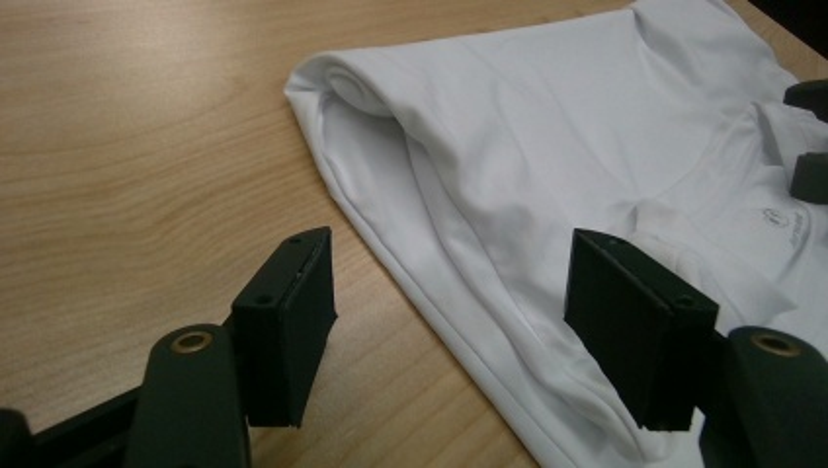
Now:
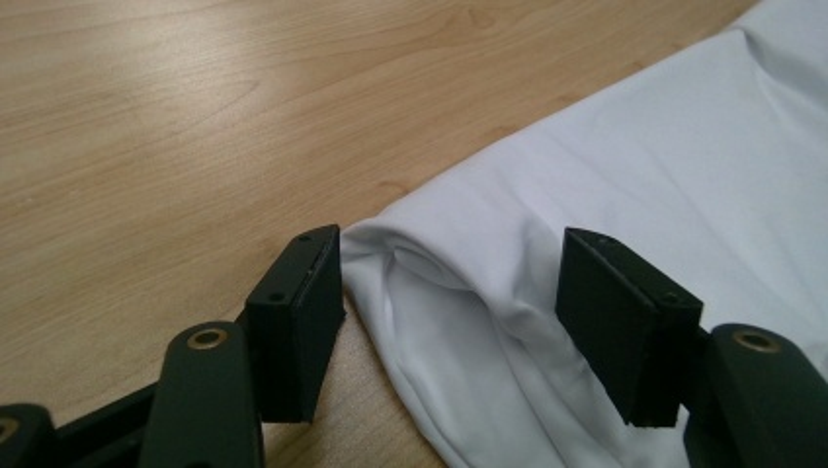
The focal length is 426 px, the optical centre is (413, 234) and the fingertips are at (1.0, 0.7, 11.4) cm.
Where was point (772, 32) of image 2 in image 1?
[650, 12]
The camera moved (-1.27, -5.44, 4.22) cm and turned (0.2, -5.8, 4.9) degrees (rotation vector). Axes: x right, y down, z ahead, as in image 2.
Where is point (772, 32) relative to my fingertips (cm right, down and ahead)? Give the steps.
Match in image 1: (650, 12)
Lens distortion: small
Corrected for the turn = (650, 12) rotated by (-0.2, 5.8, -4.9) degrees = (688, -22)
Disparity in x = 688 - 772 = -84 px
Pixels from centre = 688 - 413 = 275 px
Depth = (focal length × move right - pixels from centre × move ahead) / disparity = (426 × (-1.27) - 275 × 4.22) / (-84) = (-541.02 - 1160.5) / (-84) = -1701.52 / (-84) = 20.3 cm
Right of the camera ≈ 17.3 cm
Down from the camera ≈ -9.7 cm
From the fingertips = (right, down, depth) - fingertips = (17.3, -9.7, 20.3) - (1.0, 0.7, 11.4) = (16.3, -10.4, 8.9) cm
Between the fingers? no
